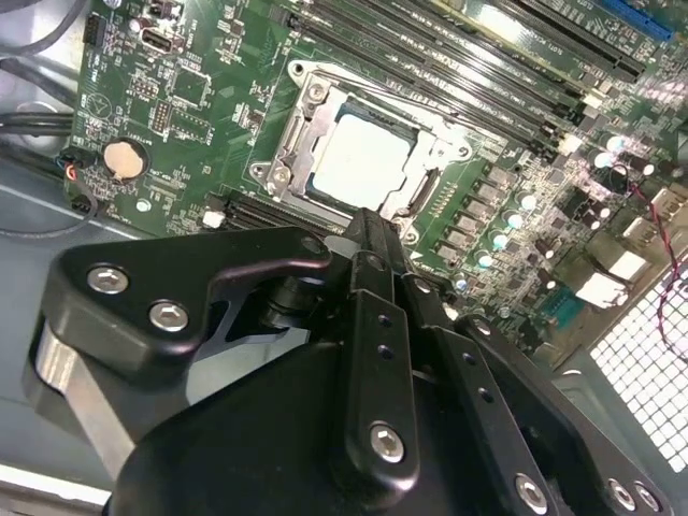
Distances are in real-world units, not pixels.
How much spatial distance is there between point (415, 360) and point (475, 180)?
15.9 cm

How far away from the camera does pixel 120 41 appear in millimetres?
202

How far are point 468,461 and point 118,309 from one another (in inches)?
2.48

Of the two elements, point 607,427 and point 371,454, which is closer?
point 371,454

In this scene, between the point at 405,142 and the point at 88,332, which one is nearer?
the point at 88,332

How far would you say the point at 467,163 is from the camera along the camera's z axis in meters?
0.231

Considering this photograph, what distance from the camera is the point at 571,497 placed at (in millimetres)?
82

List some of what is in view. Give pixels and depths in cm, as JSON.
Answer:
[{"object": "motherboard socket", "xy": [360, 149], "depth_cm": 21.8}]

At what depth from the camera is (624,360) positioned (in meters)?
0.224

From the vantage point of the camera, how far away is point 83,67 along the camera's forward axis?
207 millimetres

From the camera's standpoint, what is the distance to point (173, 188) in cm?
23.8

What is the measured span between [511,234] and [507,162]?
1.76 inches

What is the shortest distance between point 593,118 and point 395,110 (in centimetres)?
9.7

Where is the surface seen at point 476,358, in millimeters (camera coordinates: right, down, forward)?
(30, 23, 95)

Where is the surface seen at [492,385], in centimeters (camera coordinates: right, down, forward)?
(3.1, 2.7, 8.8)

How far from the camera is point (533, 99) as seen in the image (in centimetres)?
21.1

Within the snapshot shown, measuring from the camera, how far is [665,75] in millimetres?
208

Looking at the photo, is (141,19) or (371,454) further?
(141,19)
